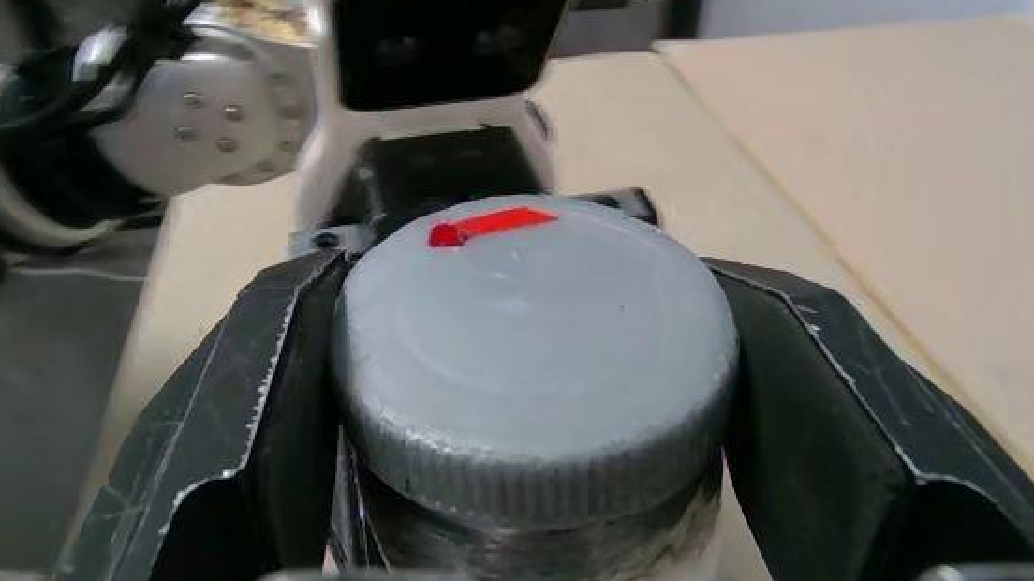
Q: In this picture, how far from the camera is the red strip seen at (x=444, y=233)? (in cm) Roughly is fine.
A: Somewhere near 10cm.
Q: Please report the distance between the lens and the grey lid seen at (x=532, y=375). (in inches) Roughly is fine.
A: That's 3in.
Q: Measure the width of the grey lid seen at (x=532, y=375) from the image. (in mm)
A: It measures about 42mm.
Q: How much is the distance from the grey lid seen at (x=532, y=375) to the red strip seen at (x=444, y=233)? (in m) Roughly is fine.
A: I'd say 0.03m.
